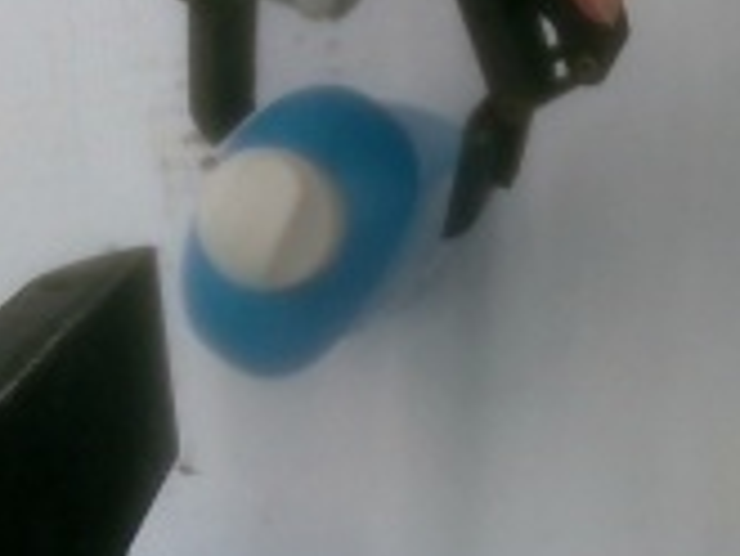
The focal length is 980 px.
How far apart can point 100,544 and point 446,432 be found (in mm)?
329

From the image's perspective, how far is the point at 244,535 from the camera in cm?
43.9

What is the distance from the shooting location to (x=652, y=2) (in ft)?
1.253

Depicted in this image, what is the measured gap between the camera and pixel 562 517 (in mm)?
408

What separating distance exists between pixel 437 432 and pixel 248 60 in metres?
0.203

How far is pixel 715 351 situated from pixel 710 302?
0.067ft

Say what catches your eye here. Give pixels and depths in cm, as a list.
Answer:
- bottle (311,230): 22.2 cm

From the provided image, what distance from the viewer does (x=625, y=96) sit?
0.387 metres

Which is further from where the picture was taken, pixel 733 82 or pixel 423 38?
pixel 423 38

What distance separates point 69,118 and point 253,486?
0.181m

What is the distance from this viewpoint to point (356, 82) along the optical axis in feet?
1.345

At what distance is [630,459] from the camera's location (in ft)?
1.311

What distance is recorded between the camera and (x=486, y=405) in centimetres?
41.0

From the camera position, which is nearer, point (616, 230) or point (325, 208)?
point (325, 208)

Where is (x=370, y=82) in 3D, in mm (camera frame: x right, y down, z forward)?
(1, -82, 409)

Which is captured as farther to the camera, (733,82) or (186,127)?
(186,127)

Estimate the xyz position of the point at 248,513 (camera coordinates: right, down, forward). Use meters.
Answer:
(-0.053, 0.104, 0.438)

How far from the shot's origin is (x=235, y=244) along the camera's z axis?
22.3 cm
